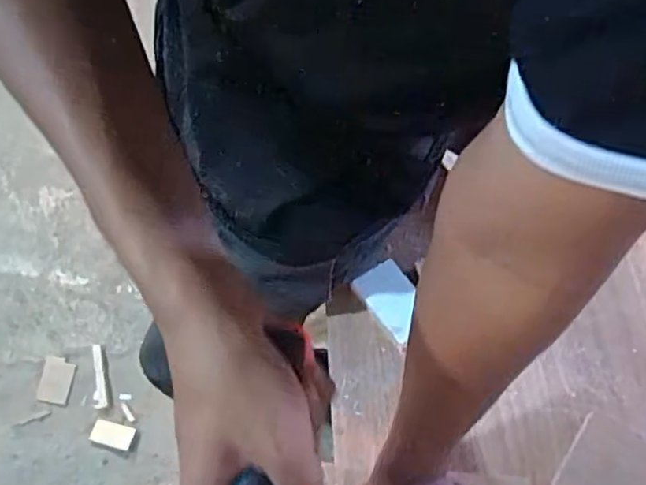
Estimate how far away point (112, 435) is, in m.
1.333
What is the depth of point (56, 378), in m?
1.408
